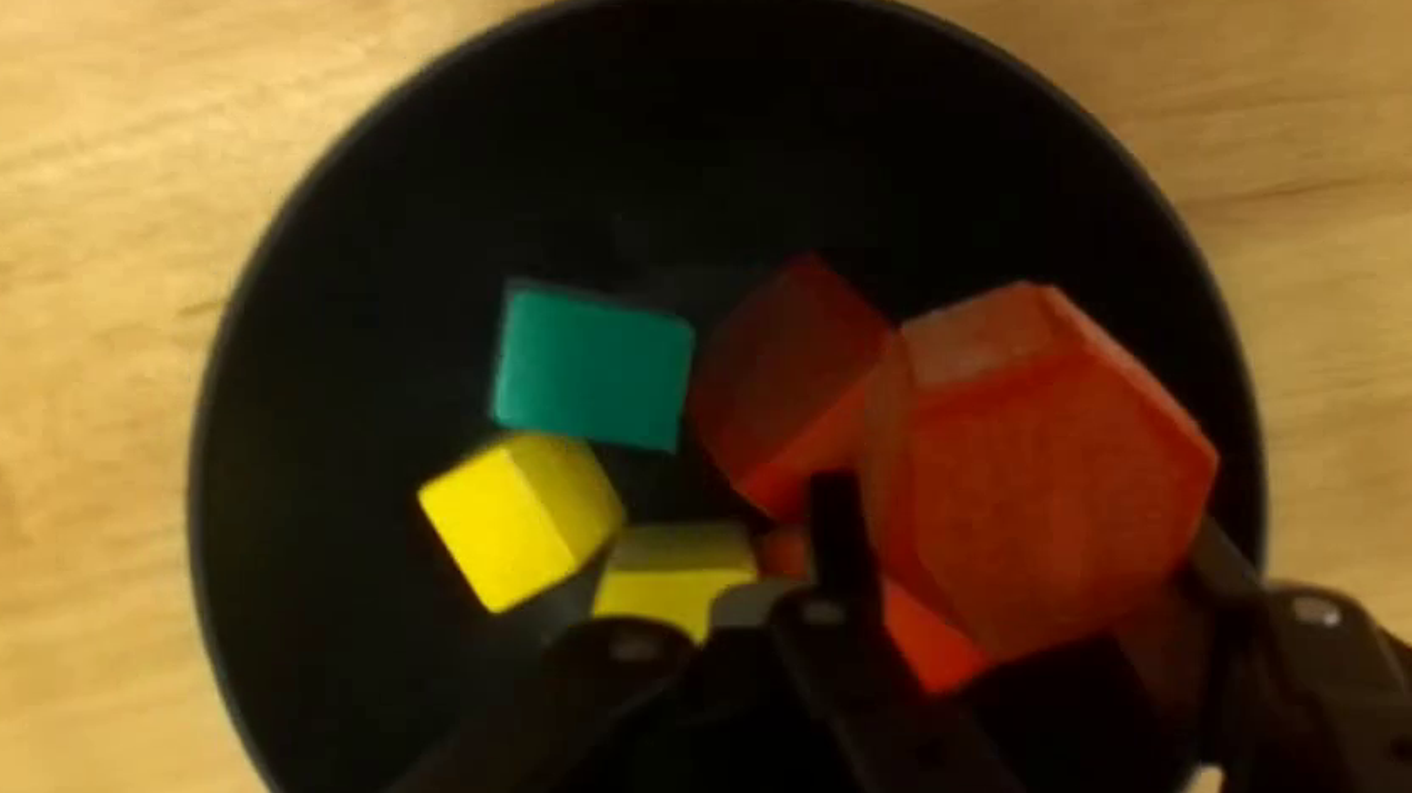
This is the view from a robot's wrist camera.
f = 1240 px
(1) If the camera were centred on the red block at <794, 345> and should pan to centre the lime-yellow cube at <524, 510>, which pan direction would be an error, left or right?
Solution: Right.
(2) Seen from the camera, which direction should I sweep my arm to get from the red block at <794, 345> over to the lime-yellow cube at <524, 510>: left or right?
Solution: Left.
